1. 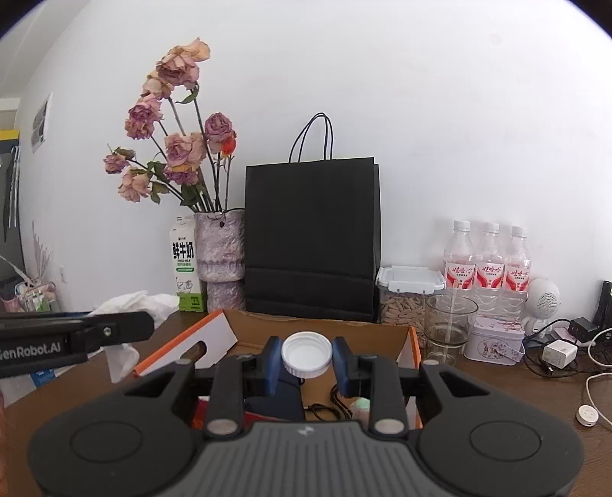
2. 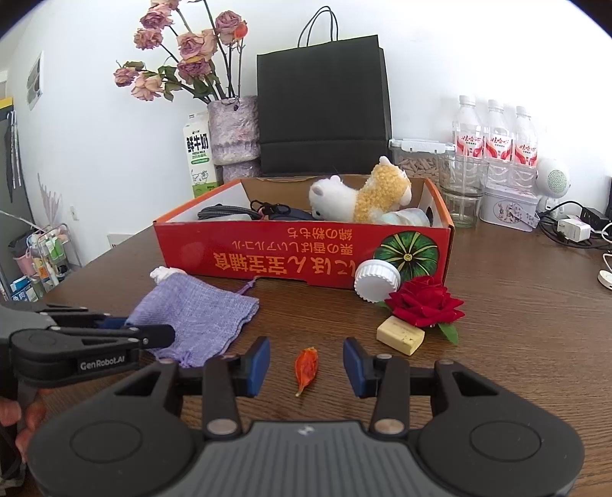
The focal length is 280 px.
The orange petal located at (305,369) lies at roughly 18.4 cm from the camera.
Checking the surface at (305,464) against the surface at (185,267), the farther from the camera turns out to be the surface at (185,267).
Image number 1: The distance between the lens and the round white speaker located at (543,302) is 39.9 cm.
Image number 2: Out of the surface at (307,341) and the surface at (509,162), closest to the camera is the surface at (307,341).
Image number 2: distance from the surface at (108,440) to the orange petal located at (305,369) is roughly 15.1 cm
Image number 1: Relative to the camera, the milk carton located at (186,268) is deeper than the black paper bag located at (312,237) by 14.2 cm.
